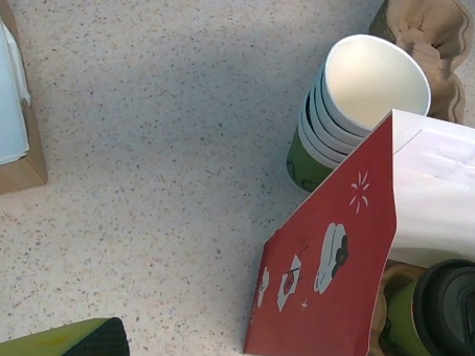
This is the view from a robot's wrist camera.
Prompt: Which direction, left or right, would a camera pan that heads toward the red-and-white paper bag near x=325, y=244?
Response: right

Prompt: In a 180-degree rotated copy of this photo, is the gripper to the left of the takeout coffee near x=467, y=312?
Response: no

